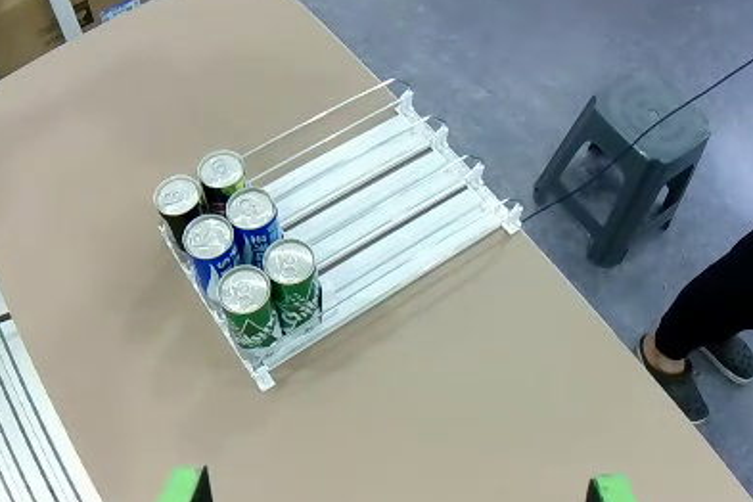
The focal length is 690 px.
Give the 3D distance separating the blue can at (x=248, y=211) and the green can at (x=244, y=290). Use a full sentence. The distance of the blue can at (x=248, y=211) from the green can at (x=244, y=290) is about 88 mm.
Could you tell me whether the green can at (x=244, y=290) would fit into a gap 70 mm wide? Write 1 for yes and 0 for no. 1
